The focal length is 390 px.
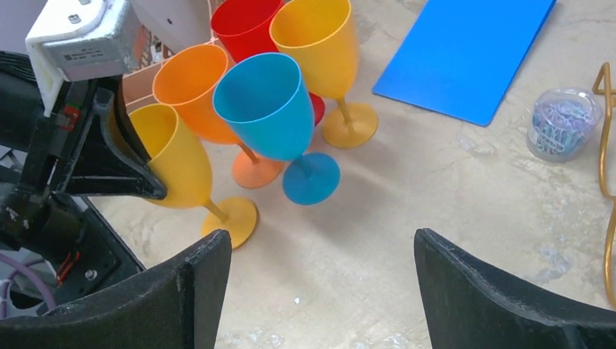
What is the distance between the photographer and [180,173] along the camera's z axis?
0.358 meters

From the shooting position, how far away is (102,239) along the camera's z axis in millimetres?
530

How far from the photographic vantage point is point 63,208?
53.5cm

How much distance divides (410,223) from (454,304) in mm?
320

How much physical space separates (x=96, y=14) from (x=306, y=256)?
30.2cm

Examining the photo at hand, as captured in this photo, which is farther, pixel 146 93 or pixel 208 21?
pixel 208 21

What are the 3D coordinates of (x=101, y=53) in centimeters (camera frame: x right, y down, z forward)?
(-11.0, -6.4, 21.4)

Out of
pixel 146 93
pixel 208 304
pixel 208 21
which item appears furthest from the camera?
pixel 208 21

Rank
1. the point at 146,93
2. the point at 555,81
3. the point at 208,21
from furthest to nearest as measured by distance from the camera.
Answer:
the point at 208,21 → the point at 146,93 → the point at 555,81

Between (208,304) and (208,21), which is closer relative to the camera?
(208,304)

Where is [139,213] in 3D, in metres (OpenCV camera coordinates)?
(-0.234, 0.054, 0.545)

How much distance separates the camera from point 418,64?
0.520m

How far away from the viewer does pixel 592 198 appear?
1.199ft

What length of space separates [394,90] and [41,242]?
0.487 metres

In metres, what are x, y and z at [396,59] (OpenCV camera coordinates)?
(0.124, -0.159, 0.539)

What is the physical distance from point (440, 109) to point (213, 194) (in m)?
0.312

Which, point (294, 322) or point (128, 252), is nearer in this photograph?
point (294, 322)

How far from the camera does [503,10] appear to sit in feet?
1.679

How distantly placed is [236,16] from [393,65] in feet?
0.711

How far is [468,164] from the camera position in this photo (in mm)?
427

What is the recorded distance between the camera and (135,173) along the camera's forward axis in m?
0.321

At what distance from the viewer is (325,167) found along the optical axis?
1.583 feet

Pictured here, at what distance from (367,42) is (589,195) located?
362mm
